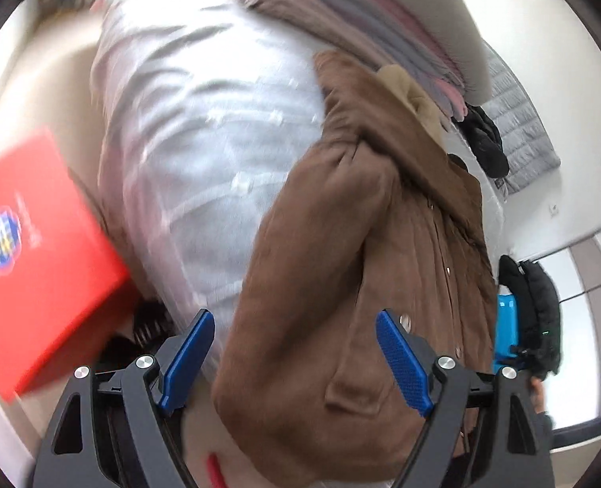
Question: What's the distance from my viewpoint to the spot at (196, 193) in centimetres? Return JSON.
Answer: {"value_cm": 17.2}

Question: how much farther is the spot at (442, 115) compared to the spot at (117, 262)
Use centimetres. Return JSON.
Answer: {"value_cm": 51.7}

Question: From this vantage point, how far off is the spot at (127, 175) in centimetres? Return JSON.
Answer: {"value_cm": 17.8}

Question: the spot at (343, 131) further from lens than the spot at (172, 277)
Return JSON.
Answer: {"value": true}

